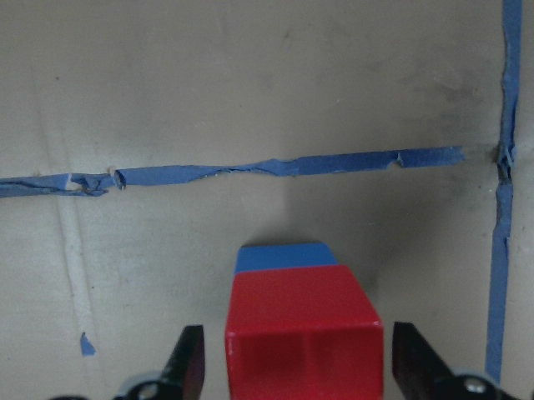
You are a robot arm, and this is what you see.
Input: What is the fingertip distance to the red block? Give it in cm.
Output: ~4.0 cm.
